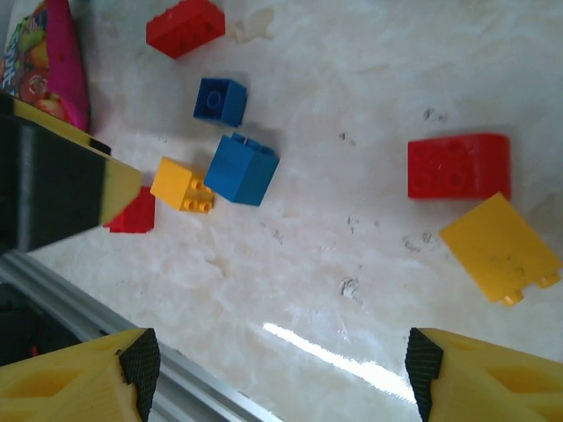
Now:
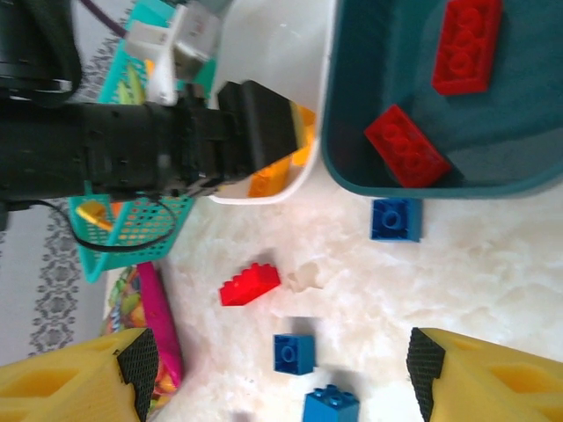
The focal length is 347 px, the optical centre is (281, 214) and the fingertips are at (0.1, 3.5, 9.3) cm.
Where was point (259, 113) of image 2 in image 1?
out of view
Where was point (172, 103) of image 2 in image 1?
out of view
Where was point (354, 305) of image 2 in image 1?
[304, 58]
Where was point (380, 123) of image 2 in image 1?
out of view
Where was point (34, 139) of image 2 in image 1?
out of view
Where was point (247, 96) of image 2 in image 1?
out of view
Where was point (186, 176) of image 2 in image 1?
out of view
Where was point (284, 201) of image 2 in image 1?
out of view
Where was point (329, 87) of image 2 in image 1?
out of view
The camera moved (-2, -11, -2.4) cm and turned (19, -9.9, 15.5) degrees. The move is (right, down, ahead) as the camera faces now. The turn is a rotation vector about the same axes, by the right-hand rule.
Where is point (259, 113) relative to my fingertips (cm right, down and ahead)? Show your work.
Same point in image 1: out of view, so can't triangulate
Estimated depth ≈ 21.8 cm
Right of the camera = (x - centre x) × depth / focal length = (259 - 281) × 21.8 / 347 = -1.4 cm
Down from the camera = (y - centre y) × depth / focal length = (113 - 214) × 21.8 / 347 = -6.3 cm
Offset = (right, down, depth) - fingertips = (-1.4, -6.3, 21.8) - (0.1, 3.5, 9.3) = (-1.5, -9.8, 12.5) cm
Would closing now pinch that exact spot? no
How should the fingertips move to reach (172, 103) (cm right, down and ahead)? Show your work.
Same point in image 1: out of view, so can't triangulate
Estimated depth ≈ 22.3 cm
Right of the camera = (x - centre x) × depth / focal length = (172 - 281) × 22.3 / 347 = -7.0 cm
Down from the camera = (y - centre y) × depth / focal length = (103 - 214) × 22.3 / 347 = -7.1 cm
Offset = (right, down, depth) - fingertips = (-7.0, -7.1, 22.3) - (0.1, 3.5, 9.3) = (-7.1, -10.6, 13.0) cm
Would closing now pinch that exact spot? no
